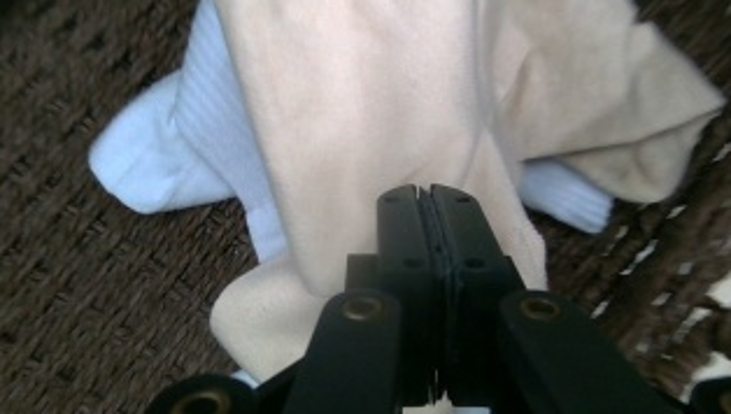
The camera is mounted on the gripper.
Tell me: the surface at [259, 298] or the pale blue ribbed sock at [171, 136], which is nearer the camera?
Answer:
surface at [259, 298]
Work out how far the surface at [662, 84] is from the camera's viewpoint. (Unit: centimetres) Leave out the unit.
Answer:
17.6
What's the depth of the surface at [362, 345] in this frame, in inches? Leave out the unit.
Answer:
2.6
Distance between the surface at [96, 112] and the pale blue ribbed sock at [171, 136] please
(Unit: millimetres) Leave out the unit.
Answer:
36
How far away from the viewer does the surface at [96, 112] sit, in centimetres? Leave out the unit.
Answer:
18.2
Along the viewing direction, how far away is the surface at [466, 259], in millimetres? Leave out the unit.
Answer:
83
